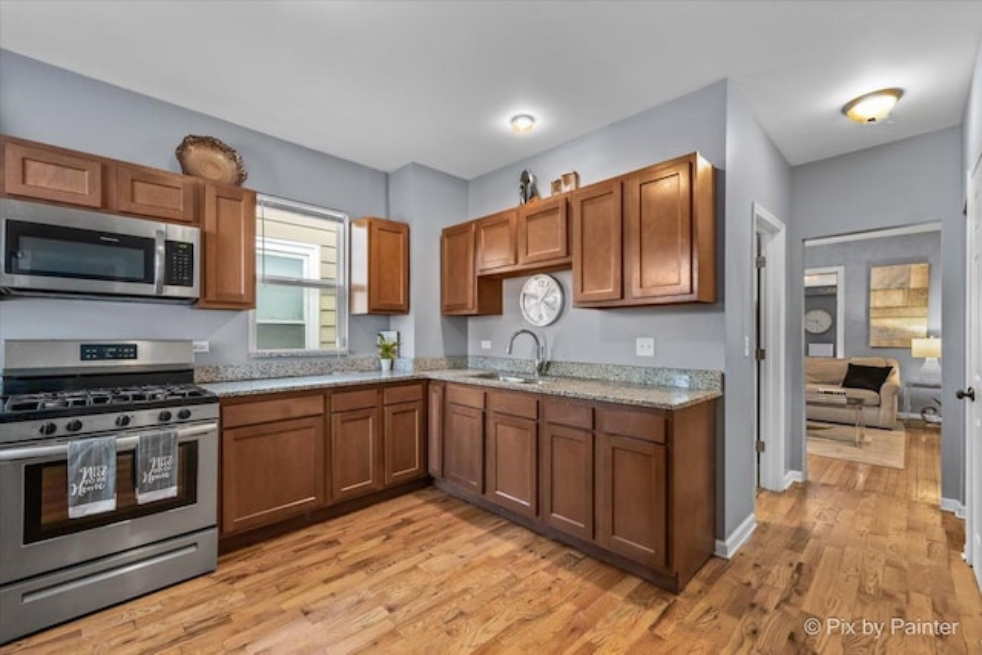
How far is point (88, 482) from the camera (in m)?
1.996
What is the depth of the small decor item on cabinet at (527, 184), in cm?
355.5
